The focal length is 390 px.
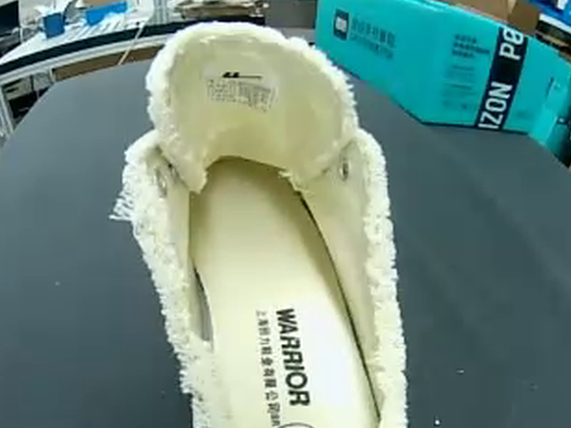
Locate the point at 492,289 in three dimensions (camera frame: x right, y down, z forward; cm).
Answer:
(13.9, 4.3, 23.2)

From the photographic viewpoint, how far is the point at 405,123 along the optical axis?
0.439 metres

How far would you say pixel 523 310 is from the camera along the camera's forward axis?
0.220 meters

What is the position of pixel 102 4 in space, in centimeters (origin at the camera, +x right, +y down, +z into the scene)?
(-76.3, -100.6, 144.5)

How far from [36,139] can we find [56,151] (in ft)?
0.206

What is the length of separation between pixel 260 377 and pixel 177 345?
1.86 inches

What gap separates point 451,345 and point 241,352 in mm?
118

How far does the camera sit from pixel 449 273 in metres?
0.240

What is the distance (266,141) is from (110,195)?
16.0 cm

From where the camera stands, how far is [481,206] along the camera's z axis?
12.29 inches

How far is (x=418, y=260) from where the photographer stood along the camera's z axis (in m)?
0.247

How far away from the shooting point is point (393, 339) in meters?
0.124

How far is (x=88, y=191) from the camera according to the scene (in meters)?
0.290

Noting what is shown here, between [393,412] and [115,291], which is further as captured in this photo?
[115,291]

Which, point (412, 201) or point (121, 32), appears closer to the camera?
point (412, 201)

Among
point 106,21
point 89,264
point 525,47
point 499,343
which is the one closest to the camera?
point 499,343

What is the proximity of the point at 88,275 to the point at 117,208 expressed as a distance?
6.2 centimetres

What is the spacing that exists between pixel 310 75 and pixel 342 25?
517 millimetres

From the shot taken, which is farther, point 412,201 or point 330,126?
point 412,201

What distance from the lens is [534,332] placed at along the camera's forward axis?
0.205 m

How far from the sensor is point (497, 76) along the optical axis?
1.398ft

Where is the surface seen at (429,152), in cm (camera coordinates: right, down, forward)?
(14.6, -6.9, 38.1)

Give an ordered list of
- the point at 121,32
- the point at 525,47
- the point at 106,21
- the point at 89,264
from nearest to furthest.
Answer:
the point at 89,264 < the point at 525,47 < the point at 121,32 < the point at 106,21
